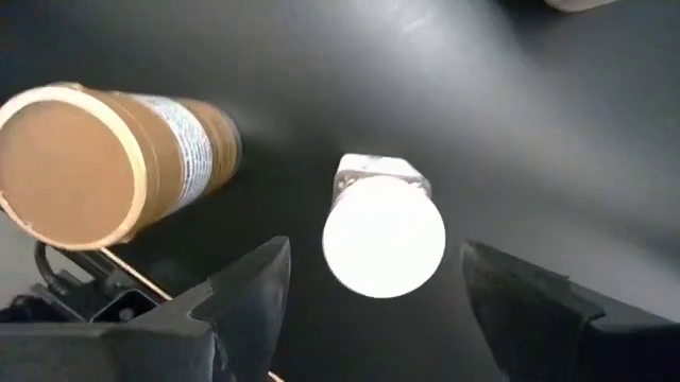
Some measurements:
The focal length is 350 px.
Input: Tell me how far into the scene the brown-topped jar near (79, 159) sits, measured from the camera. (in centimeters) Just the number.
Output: 11.4
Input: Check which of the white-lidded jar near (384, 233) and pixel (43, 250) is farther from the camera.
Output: pixel (43, 250)
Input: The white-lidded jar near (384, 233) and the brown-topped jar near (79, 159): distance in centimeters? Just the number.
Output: 10.4
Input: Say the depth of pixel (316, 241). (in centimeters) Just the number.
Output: 23.4
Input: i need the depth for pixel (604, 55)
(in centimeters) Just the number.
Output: 21.0
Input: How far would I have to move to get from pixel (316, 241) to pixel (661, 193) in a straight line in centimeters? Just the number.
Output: 23.1
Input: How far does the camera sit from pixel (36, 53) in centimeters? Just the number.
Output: 21.0
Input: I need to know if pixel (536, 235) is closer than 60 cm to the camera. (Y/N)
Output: Y
